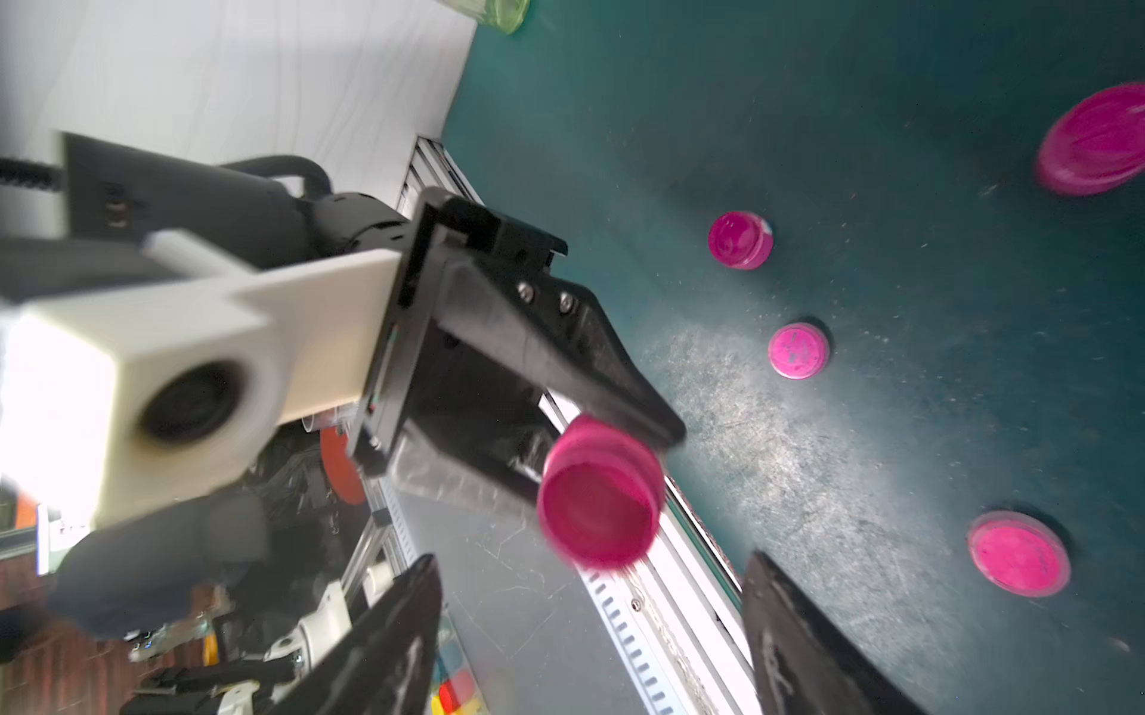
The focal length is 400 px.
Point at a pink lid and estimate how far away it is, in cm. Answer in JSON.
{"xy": [1020, 555], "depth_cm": 19.0}
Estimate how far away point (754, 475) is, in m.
0.279
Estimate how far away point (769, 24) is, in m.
0.265
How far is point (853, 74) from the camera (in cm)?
23.5
